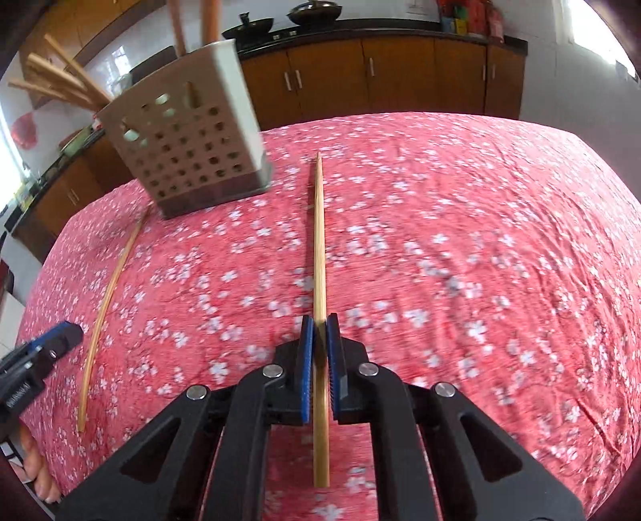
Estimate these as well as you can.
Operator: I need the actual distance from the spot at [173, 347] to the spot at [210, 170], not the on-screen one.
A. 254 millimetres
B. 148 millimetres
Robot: B
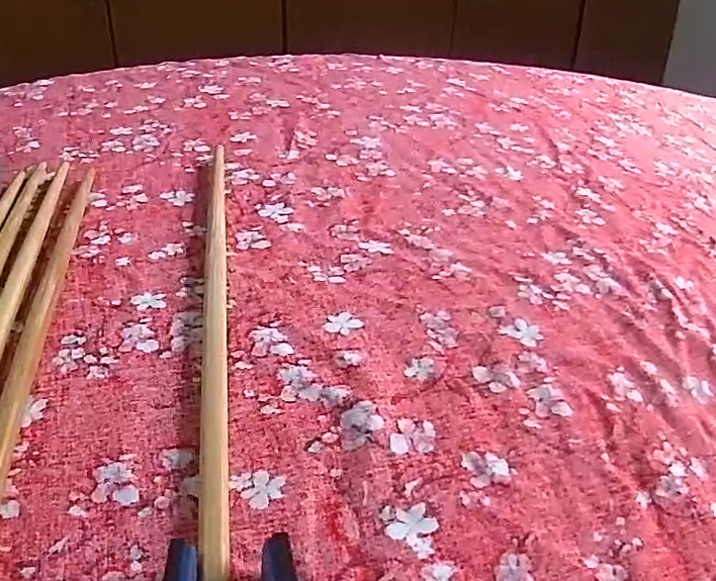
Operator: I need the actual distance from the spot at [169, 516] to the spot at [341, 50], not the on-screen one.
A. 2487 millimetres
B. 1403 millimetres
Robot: B
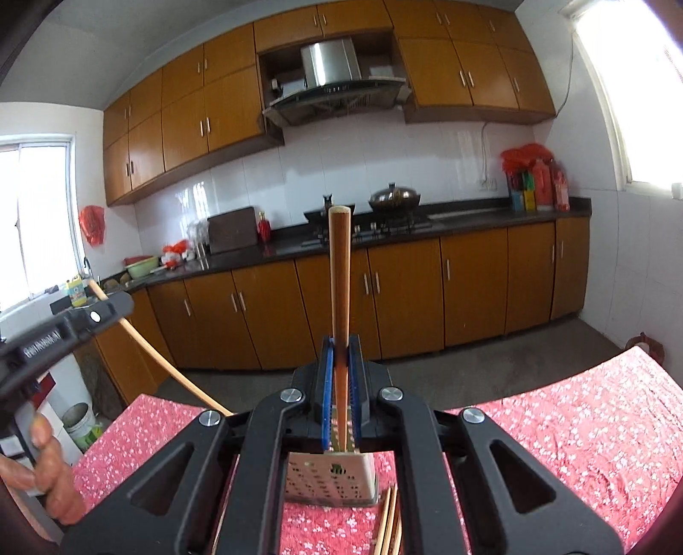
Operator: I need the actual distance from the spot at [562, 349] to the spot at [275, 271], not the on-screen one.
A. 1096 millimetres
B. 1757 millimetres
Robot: B
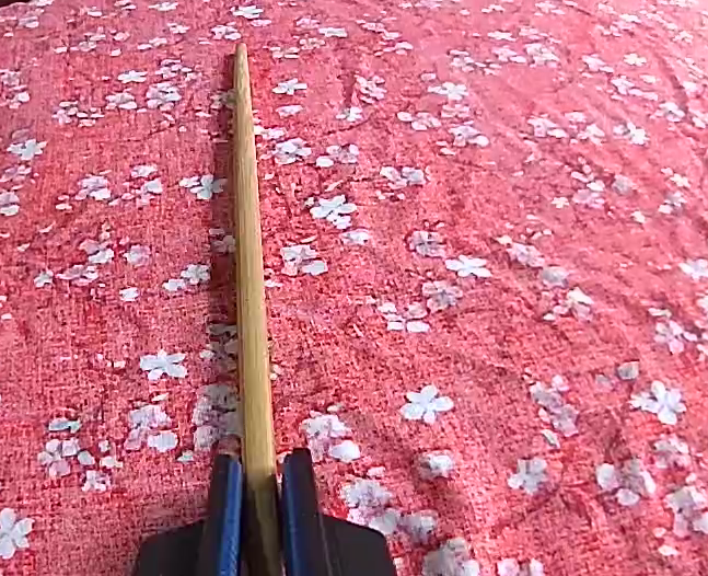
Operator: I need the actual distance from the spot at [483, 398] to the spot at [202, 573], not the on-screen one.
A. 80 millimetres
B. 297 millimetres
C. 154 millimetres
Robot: A
